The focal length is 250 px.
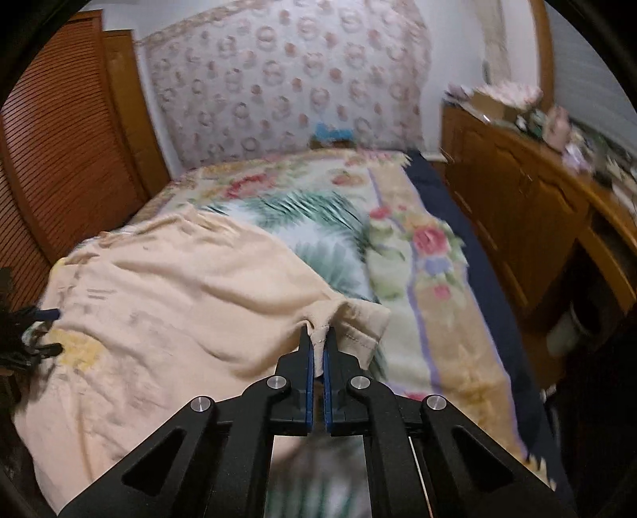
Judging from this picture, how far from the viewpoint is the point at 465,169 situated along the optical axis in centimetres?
133.8

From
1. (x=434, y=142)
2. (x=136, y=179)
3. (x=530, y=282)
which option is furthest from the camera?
(x=434, y=142)

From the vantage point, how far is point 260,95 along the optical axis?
1494 millimetres

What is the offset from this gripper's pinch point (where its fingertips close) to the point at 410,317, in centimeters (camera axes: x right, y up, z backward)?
(19.7, -6.5, -39.5)

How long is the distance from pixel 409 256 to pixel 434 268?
8.1 centimetres

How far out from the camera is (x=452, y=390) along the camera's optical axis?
38.8cm

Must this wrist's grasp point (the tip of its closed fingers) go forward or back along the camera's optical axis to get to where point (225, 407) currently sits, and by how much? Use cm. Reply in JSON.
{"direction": "back", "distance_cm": 5.6}

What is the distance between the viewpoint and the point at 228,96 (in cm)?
147.6

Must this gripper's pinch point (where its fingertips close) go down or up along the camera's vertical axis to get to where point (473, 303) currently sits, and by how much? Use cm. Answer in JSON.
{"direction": "down", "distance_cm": 4.1}

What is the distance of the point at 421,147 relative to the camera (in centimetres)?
168.8

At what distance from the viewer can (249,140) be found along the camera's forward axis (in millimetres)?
1759

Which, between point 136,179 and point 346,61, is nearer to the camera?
point 136,179

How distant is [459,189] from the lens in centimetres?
148.2

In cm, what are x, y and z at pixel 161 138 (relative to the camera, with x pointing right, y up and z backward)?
(-144.4, 121.0, -166.9)

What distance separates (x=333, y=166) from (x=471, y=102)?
3.345 feet

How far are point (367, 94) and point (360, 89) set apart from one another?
6.8cm

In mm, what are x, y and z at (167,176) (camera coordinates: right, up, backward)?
(-1394, 865, -1815)

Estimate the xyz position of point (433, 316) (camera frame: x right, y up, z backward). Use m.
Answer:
(0.256, -0.100, -0.519)

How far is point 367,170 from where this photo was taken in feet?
3.61

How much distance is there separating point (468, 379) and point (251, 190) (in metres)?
1.10

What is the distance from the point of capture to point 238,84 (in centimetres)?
141.0

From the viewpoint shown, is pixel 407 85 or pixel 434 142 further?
pixel 434 142

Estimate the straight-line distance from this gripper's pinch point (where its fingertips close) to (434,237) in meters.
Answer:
0.69

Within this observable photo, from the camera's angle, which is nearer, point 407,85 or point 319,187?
point 319,187

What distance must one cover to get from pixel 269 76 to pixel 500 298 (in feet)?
6.34

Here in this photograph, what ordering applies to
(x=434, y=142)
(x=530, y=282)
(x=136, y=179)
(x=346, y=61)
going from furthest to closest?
(x=434, y=142) > (x=346, y=61) > (x=136, y=179) > (x=530, y=282)

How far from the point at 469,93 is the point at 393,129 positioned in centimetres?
68.1
